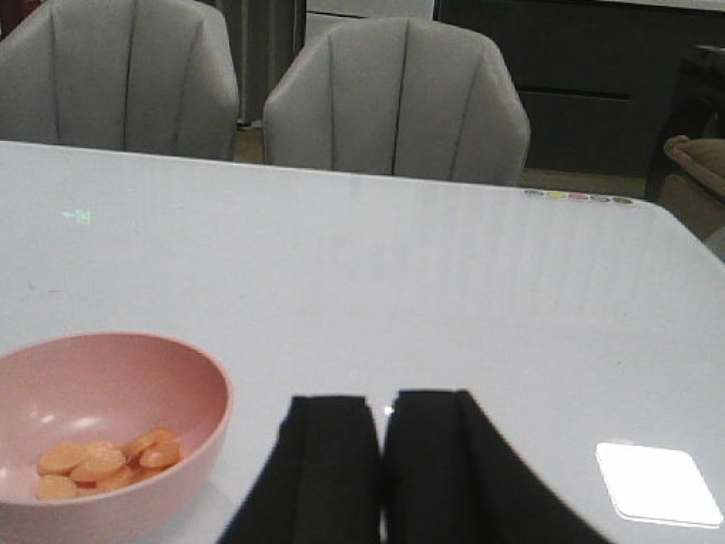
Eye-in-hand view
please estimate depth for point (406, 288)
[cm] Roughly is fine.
Its depth is about 61 centimetres.

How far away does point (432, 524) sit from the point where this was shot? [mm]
Estimated at 88 millimetres.

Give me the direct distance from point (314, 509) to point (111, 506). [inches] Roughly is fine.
Best guess: 10 inches.

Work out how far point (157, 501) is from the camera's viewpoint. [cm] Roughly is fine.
Approximately 31 centimetres.

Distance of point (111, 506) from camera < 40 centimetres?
Yes

